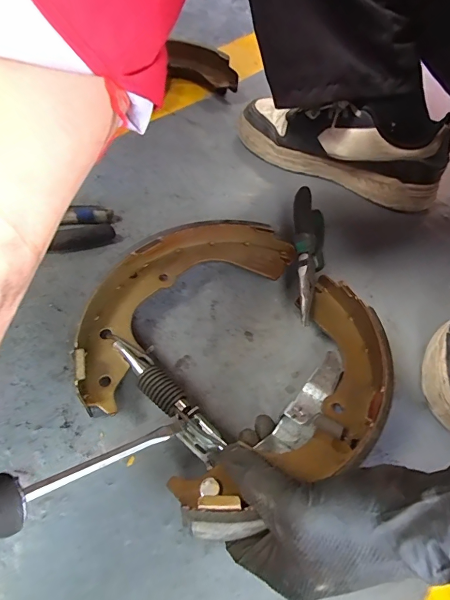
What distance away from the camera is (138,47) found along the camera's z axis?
0.590 feet

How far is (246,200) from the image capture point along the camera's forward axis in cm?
49.5

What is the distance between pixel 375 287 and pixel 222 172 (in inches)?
10.01

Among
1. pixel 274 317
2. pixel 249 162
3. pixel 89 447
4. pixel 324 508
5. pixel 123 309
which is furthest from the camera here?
pixel 249 162

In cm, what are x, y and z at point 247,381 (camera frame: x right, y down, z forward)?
(2.0, 7.3, 34.5)

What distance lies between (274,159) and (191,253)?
22.9 cm

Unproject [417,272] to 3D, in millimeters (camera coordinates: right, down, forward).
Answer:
(224, -32, 449)

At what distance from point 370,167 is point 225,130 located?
224 millimetres

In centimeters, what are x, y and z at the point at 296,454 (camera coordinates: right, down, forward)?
(5.1, 10.9, 27.2)

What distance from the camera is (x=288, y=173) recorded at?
1.723ft

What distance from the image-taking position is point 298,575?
0.697 feet

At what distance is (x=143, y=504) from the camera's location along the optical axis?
0.28 metres

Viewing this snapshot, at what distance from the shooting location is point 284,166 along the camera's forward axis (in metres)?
0.53

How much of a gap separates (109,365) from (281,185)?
0.33 meters

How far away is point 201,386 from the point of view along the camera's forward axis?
1.106 ft

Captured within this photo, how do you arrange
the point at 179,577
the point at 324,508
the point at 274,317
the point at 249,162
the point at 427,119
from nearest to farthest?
1. the point at 324,508
2. the point at 179,577
3. the point at 274,317
4. the point at 427,119
5. the point at 249,162

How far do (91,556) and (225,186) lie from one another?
1.368ft

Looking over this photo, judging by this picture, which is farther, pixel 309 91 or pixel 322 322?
pixel 309 91

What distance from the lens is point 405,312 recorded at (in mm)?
409

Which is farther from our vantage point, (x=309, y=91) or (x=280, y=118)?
(x=280, y=118)

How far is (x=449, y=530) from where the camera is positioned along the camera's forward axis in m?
0.19

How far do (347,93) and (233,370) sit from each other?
32.0 cm

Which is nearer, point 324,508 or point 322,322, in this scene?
point 324,508
